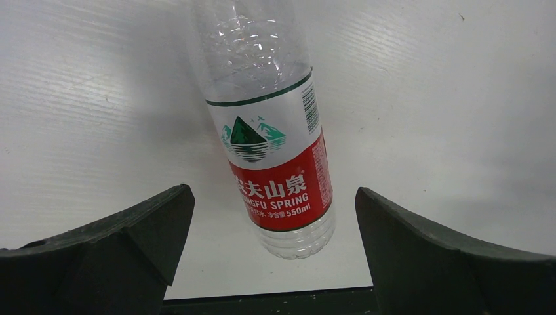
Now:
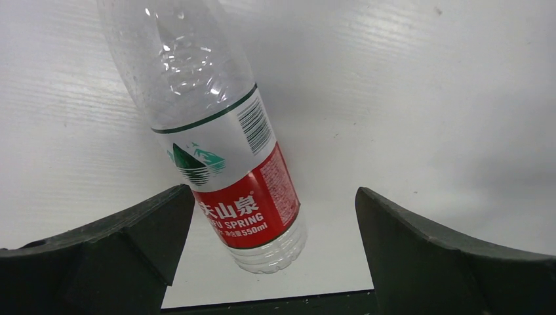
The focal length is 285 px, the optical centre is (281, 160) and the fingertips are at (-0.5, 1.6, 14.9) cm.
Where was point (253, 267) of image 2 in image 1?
[285, 251]
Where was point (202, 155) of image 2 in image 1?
[265, 130]
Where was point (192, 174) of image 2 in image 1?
[248, 150]
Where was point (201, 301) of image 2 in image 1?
[213, 292]
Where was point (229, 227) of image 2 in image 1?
[274, 207]
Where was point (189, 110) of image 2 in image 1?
[255, 84]
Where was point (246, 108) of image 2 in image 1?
[306, 88]
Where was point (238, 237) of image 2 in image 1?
[280, 218]
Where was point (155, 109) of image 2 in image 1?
[220, 81]
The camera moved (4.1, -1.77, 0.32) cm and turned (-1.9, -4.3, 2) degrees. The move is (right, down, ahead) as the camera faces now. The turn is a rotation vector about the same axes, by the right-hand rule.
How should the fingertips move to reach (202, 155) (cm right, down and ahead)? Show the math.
Match in image 1: (265, 130)
Lens distortion: small
With the camera's turn undone = (265, 130) rotated by (1.9, 4.3, -2) degrees = (285, 121)
Parallax in x = 285 − 202 = 83 px
Pixels from centre = 285 − 281 = 4 px
Depth = (focal length × move right − pixels from centre × move ahead) / parallax = (285 × 4.1 − 4 × 0.32) / 83 = (1168.5 − 1.28) / 83 = 1167.22 / 83 = 14.1 cm
Right of the camera = (x − centre x) × depth / focal length = (202 − 281) × 14.1 / 285 = -3.9 cm
Down from the camera = (y − centre y) × depth / focal length = (155 − 160) × 14.1 / 285 = -0.2 cm
From the fingertips = (right, down, depth) − fingertips = (-3.9, -0.2, 14.1) − (-0.5, 1.6, 14.9) = (-3.4, -1.8, -0.8) cm
Between the fingers? no
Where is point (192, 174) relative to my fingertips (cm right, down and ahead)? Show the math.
Match in image 1: (248, 150)
Lens distortion: small
With the camera's turn undone = (248, 150) rotated by (1.9, 4.3, -2) degrees = (269, 141)
Parallax in x = 269 − 192 = 77 px
Pixels from centre = 269 − 281 = -12 px
Depth = (focal length × move right − pixels from centre × move ahead) / parallax = (285 × 4.1 − (-12) × 0.32) / 77 = (1168.5 − (-3.84)) / 77 = 1172.34 / 77 = 15.2 cm
Right of the camera = (x − centre x) × depth / focal length = (192 − 281) × 15.2 / 285 = -4.7 cm
Down from the camera = (y − centre y) × depth / focal length = (174 − 160) × 15.2 / 285 = 0.7 cm
From the fingertips = (right, down, depth) − fingertips = (-4.7, 0.7, 15.2) − (-0.5, 1.6, 14.9) = (-4.2, -0.9, 0.3) cm
Between the fingers? maybe
